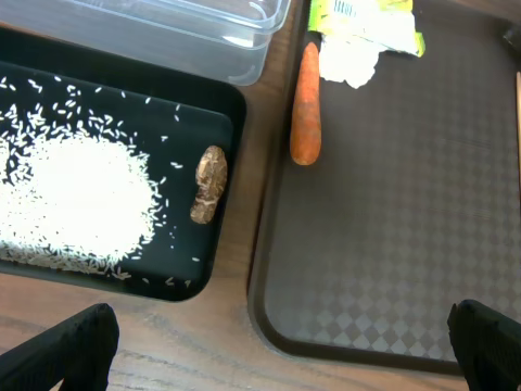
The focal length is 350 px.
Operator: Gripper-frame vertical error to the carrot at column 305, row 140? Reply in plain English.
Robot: The up/down move of the end effector in its own frame that lines it up with the carrot at column 305, row 140 is 2.3cm down.
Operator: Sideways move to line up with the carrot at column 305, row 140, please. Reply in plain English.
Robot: With respect to the gripper tips, the lateral displacement of the carrot at column 305, row 140 is 1.9cm right.
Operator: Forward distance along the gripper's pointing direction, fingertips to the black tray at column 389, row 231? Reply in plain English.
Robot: The approach-axis offset between the TCP and the black tray at column 389, row 231 is 21.9cm.
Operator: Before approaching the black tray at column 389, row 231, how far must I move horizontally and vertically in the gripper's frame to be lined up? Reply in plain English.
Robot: Aligning the claw with the black tray at column 389, row 231 in the gripper's own frame takes 10.1cm right and 10.8cm down.
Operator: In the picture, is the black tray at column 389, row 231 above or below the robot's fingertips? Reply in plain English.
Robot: The black tray at column 389, row 231 appears above the robot's fingertips in the picture.
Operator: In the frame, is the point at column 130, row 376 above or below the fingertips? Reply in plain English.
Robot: In the frame, the point at column 130, row 376 is below the fingertips.
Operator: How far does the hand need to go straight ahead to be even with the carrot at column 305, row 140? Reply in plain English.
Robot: The remaining forward travel before the fingers are even with the carrot at column 305, row 140 is 23.7cm.
